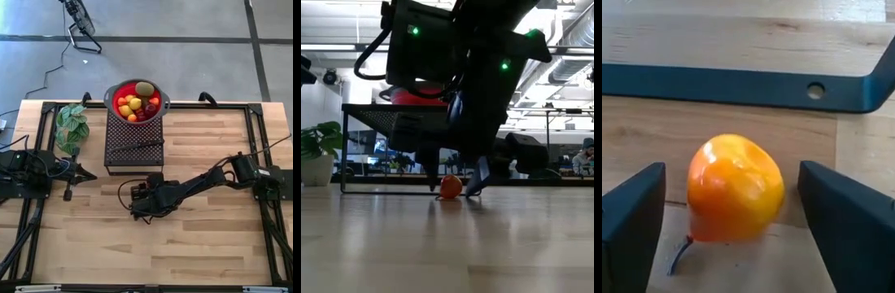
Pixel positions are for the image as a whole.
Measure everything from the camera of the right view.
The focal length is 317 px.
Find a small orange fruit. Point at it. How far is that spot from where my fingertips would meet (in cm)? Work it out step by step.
Where the fingertips would meet: at (739, 172), depth ≈ 10.9 cm
Small orange fruit: at (735, 187), depth ≈ 9.2 cm
Ahead = object depth - fingertip depth = 9.2 - 10.9 = -1.7 cm
Right of the fingertips ≈ -0.3 cm
Down from the fingertips ≈ 0.2 cm
Total distance = sqrt(ahead^2 + right^2 + down^2) = sqrt((-1.7)^2 + (-0.3)^2 + 0.2^2) = 1.7 cm
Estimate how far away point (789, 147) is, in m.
0.117
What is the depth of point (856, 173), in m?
0.110
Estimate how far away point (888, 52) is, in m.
0.097
